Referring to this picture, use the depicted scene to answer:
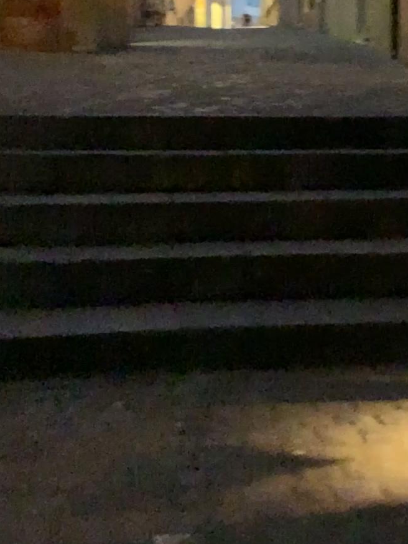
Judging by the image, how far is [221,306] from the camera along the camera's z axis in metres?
3.32

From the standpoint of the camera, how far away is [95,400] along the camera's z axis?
113 inches

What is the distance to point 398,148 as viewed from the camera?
4.28 metres

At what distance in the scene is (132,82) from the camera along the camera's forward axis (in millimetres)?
4868

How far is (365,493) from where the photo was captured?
2259 millimetres

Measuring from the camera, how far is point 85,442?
101 inches

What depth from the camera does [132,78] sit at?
4923 mm
